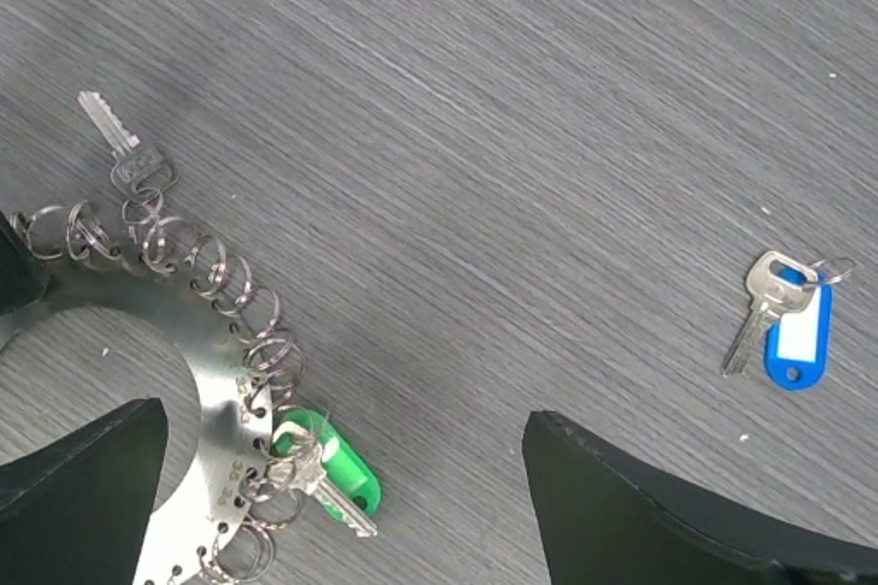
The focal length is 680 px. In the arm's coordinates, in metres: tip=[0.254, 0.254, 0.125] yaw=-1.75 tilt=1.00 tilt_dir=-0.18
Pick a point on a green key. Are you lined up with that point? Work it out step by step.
Green key: at (343, 465)
Spot straight below the gripper: (344, 428)
Offset right in the image ≈ -0.001 m
Offset up in the image ≈ -0.013 m
Image right, in the arm's axes = (cos(yaw), sin(yaw)) = (cos(-1.75), sin(-1.75)) = (-0.178, -0.984)
Image up, in the arm's axes = (-sin(yaw), cos(yaw)) = (0.984, -0.178)
Move = offset right × image right + offset up × image up = -0.001 × (-0.178, -0.984) + (-0.013) × (0.984, -0.178) = (-0.013, 0.003) m
Target = tip + move = (0.254, 0.254) + (-0.013, 0.003) = (0.241, 0.257) m
Distance to move = √((-0.013)² + 0.003²) = 0.013 m
Lined up (within 0.02 m)? 0.013 < 0.02, so yes
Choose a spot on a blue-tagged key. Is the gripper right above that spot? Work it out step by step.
Blue-tagged key: at (799, 338)
Spot straight below the gripper: (344, 428)
Offset right in the image ≈ 0.177 m
Offset up in the image ≈ 0.036 m
Image right, in the arm's axes = (cos(yaw), sin(yaw)) = (cos(-1.75), sin(-1.75)) = (-0.178, -0.984)
Image up, in the arm's axes = (-sin(yaw), cos(yaw)) = (0.984, -0.178)
Move = offset right × image right + offset up × image up = 0.177 × (-0.178, -0.984) + 0.036 × (0.984, -0.178) = (0.004, -0.181) m
Target = tip + move = (0.254, 0.254) + (0.004, -0.181) = (0.258, 0.073) m
Distance to move = √(0.004² + (-0.181)²) = 0.181 m
Lined up (within 0.02 m)? 0.181 ≥ 0.02, so no
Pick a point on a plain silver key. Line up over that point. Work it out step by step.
Plain silver key: at (775, 298)
Spot straight below the gripper: (344, 428)
Offset right in the image ≈ 0.168 m
Offset up in the image ≈ 0.051 m
Image right, in the arm's axes = (cos(yaw), sin(yaw)) = (cos(-1.75), sin(-1.75)) = (-0.178, -0.984)
Image up, in the arm's axes = (-sin(yaw), cos(yaw)) = (0.984, -0.178)
Move = offset right × image right + offset up × image up = 0.168 × (-0.178, -0.984) + 0.051 × (0.984, -0.178) = (0.020, -0.174) m
Target = tip + move = (0.254, 0.254) + (0.020, -0.174) = (0.274, 0.080) m
Distance to move = √(0.020² + (-0.174)²) = 0.175 m
Lined up already (within 0.02 m)? 0.175 ≥ 0.02, so no
